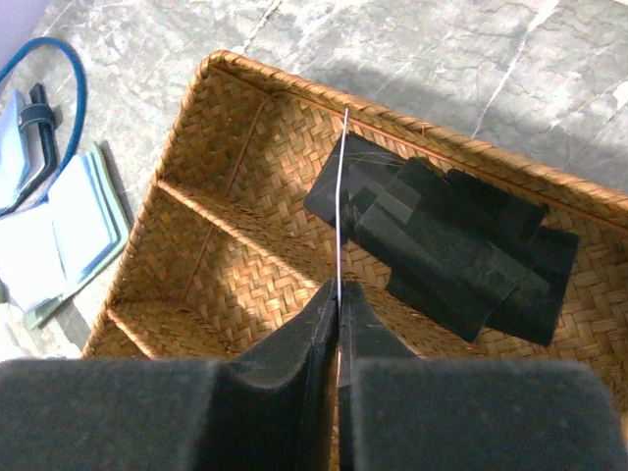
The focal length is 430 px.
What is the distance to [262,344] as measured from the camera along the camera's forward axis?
0.09 m

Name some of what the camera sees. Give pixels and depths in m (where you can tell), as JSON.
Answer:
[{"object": "wicker basket", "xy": [229, 88], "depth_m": 0.261}, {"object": "thin credit card", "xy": [338, 216]}]

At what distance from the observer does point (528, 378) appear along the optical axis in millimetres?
31

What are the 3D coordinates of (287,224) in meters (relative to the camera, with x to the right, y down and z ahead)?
(-0.016, -0.007, 0.272)

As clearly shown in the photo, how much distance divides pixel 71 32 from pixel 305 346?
19.05 inches

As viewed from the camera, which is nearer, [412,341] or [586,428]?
[586,428]

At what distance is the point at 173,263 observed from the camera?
28.8 cm

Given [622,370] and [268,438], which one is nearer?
[268,438]

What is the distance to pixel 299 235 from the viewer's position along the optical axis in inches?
10.46

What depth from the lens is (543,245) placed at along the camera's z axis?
18.9 centimetres

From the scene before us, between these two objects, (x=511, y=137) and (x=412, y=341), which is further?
(x=511, y=137)

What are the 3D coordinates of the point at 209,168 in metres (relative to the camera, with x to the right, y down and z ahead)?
(-0.066, -0.043, 0.279)

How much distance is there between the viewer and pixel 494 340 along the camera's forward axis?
0.20 m

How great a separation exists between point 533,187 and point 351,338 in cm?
13.5

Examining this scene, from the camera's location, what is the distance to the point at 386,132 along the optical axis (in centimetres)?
23.7

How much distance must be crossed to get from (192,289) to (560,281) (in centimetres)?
23.4

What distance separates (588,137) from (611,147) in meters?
0.01

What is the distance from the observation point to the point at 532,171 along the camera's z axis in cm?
14.5
